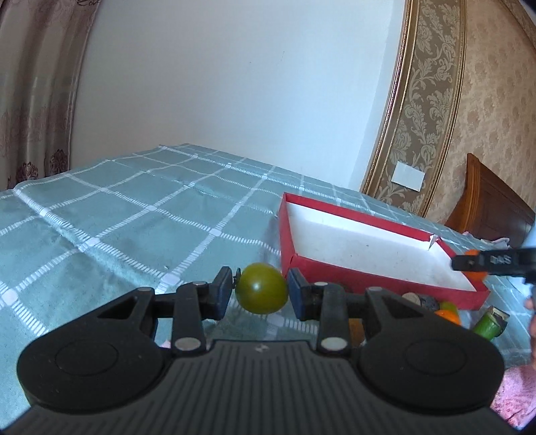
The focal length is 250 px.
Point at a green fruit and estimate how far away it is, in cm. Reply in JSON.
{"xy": [261, 290], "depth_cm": 14.1}
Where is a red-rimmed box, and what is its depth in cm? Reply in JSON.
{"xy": [350, 248], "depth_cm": 33.2}
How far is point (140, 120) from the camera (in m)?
0.84
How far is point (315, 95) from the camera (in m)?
0.86
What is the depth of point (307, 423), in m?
0.03
